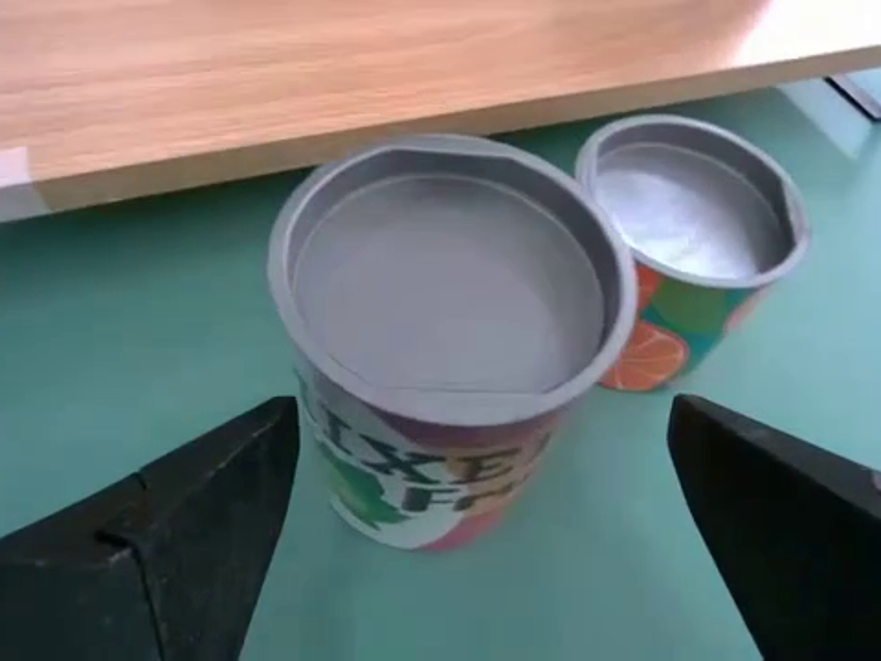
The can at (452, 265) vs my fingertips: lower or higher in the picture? higher
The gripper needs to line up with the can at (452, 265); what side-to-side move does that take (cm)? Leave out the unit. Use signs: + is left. +0.9
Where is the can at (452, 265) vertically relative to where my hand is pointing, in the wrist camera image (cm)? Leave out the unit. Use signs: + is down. -2.5
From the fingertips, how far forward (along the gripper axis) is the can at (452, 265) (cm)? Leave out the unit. 2.2
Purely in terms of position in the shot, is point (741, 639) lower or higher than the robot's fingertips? lower
